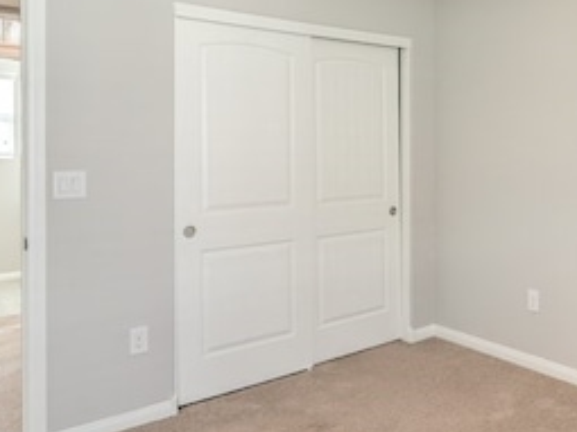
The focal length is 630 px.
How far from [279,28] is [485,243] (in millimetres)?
1827

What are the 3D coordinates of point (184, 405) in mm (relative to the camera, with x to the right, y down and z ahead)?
(-475, 959, 3570)

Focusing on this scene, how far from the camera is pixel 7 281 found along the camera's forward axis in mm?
7295

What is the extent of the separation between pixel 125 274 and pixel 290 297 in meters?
0.96

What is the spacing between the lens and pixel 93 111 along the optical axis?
3218mm

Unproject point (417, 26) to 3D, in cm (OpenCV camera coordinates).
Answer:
(87, -130, 414)

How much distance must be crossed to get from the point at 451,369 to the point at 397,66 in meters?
2.01

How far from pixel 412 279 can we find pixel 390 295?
0.61ft

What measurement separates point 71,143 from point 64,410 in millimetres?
1187

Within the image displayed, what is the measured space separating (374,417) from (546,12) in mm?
2392

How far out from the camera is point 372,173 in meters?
4.16

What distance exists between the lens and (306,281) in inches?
155

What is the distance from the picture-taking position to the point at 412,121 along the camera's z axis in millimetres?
4183

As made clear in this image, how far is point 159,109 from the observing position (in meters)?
3.38

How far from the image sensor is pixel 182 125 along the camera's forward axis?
348 centimetres

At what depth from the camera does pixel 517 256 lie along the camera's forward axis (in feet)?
12.0

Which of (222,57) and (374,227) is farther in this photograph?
(374,227)

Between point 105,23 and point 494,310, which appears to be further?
point 494,310

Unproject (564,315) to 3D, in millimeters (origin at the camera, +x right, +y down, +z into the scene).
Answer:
(1557, 579, 3351)

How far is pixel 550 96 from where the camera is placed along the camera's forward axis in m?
3.32
